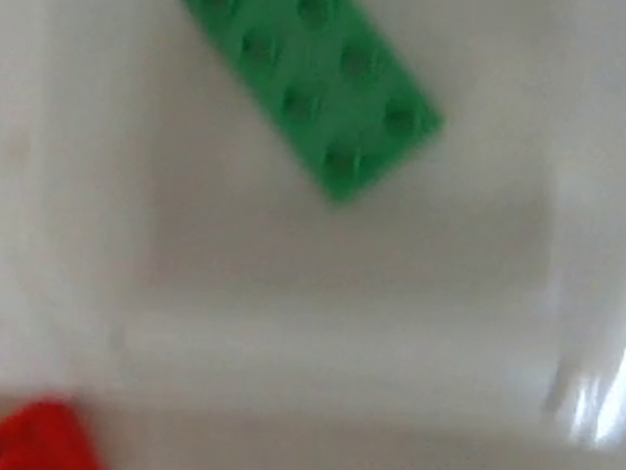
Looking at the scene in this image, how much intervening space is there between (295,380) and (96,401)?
7.5cm

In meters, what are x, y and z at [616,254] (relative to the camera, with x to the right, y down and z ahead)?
(0.053, 0.003, 0.162)

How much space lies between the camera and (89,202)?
17.6cm

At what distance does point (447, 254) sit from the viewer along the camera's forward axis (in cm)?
21.9

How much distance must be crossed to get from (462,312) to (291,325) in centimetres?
5.6

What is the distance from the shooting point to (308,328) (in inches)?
7.14

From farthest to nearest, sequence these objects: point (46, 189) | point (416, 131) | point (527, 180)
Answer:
point (527, 180)
point (416, 131)
point (46, 189)

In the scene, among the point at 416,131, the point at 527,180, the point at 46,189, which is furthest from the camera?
the point at 527,180

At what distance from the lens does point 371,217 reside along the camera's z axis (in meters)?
0.220

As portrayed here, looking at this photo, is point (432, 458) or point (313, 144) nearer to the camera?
point (313, 144)

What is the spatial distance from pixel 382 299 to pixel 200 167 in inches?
2.28

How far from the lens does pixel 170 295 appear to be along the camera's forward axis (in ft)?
0.734

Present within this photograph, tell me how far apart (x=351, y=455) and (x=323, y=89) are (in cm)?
9.5

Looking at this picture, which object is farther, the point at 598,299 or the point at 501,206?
the point at 501,206

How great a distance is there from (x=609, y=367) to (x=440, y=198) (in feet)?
0.215

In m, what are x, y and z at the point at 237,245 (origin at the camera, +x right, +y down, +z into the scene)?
(-0.020, 0.003, 0.224)

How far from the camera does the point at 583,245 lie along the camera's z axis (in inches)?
7.69

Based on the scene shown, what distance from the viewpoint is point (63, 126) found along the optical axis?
0.158 metres

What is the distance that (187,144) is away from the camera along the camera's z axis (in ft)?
0.730

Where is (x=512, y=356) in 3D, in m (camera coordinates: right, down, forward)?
(0.038, 0.024, 0.176)

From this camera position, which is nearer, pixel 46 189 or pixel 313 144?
pixel 46 189

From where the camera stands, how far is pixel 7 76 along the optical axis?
0.483ft

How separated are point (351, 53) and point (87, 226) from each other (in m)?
0.072
